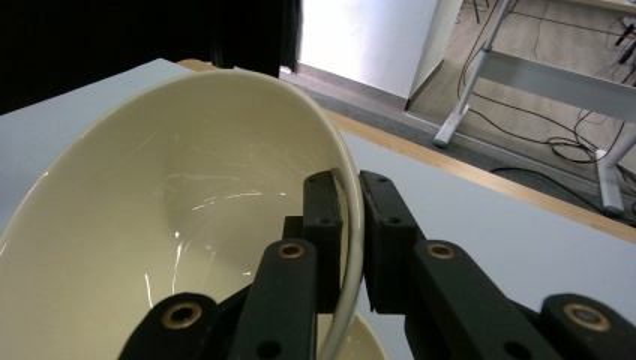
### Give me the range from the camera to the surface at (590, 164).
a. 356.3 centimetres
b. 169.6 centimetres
b

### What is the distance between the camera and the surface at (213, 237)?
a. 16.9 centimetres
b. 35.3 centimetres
a

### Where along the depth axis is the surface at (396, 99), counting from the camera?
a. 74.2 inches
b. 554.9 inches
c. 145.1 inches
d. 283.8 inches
a

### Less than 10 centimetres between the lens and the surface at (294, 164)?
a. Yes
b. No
b

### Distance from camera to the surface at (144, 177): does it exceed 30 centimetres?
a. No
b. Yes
a

